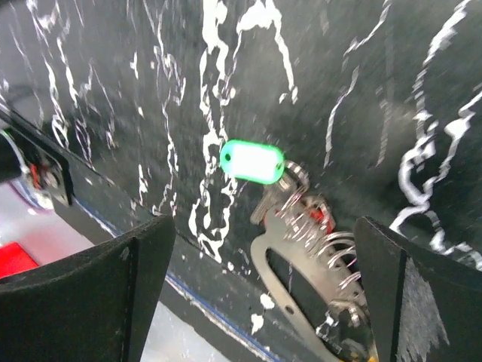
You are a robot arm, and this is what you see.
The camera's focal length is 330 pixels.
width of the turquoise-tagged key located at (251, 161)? 24 mm.
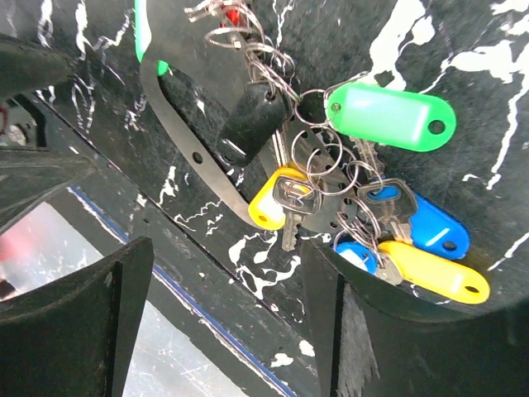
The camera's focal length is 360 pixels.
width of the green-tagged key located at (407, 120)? 20 mm.
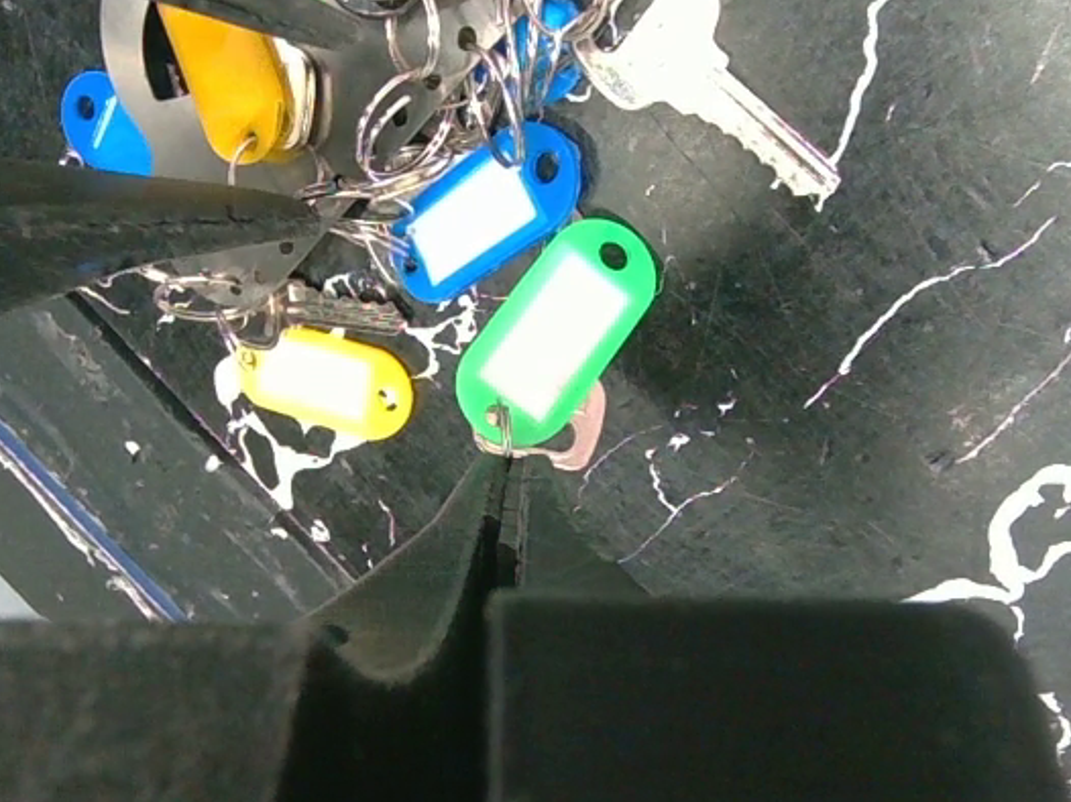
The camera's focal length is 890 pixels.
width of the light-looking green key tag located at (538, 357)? 21 mm.
